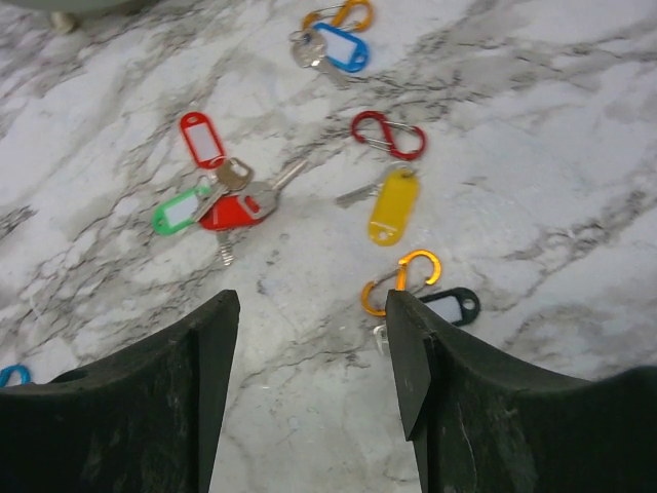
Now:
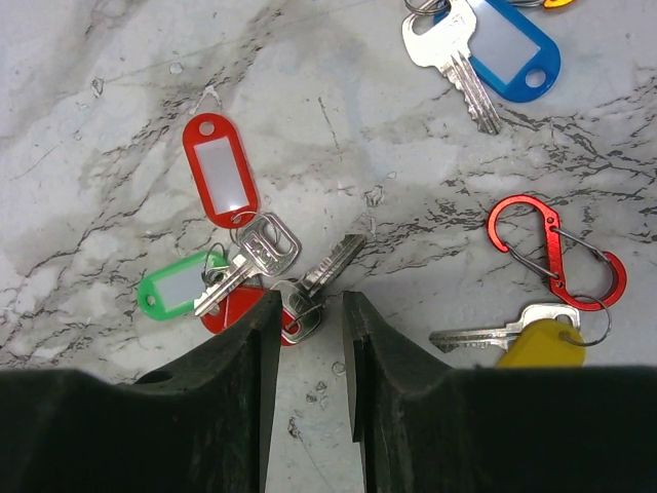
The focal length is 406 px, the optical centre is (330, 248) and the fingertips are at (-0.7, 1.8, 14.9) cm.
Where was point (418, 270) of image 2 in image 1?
[321, 166]
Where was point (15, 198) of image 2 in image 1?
[69, 193]
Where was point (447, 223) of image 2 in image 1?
[331, 138]
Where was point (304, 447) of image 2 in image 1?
[269, 298]
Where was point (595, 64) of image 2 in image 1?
[387, 48]
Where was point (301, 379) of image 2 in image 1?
[261, 252]
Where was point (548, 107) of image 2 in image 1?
[370, 71]
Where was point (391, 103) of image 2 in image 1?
[292, 87]
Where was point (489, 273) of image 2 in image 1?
[359, 158]
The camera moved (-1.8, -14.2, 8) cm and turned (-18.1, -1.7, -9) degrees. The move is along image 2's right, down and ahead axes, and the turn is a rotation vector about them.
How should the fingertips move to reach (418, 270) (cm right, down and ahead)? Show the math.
Match in image 1: (321, 166)
Lens distortion: small
Without the rotation = (321, 166) rotated by (18.1, 1.7, 9) degrees = (358, 19)
Disparity in y = 19 - 270 = -251 px
Pixels from centre = 19 - 248 = -229 px
Depth = (focal length × move down - pixels from centre × move ahead) / disparity = (406 × (-14.2) - (-229) × 8) / (-251) = (-5765.2 - (-1832)) / (-251) = -3933.2 / (-251) = 15.7 cm
Right of the camera = (x - centre x) × depth / focal length = (418 - 330) × 15.7 / 406 = 3.4 cm
Down from the camera = (y - centre y) × depth / focal length = (270 - 248) × 15.7 / 406 = 0.9 cm
Offset = (right, down, depth) - fingertips = (3.4, 0.9, 15.7) - (-0.7, 1.8, 14.9) = (4.1, -0.9, 0.8) cm
Would the fingertips close on that exact spot? maybe
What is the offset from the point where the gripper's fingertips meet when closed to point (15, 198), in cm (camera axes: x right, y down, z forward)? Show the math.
Match in image 1: (69, 193)
Lens distortion: small
Without the rotation = (69, 193) rotated by (18.1, 1.7, 9) degrees = (80, 9)
Disparity in y = 9 - 198 = -189 px
Pixels from centre = 9 - 248 = -239 px
Depth = (focal length × move down - pixels from centre × move ahead) / disparity = (406 × (-14.2) - (-239) × 8) / (-189) = (-5765.2 - (-1912)) / (-189) = -3853.2 / (-189) = 20.4 cm
Right of the camera ≈ -16.1 cm
Down from the camera ≈ -2.5 cm
Offset = (right, down, depth) - fingertips = (-16.1, -2.5, 20.4) - (-0.7, 1.8, 14.9) = (-15.4, -4.3, 5.5) cm
Would the fingertips close on that exact spot? no
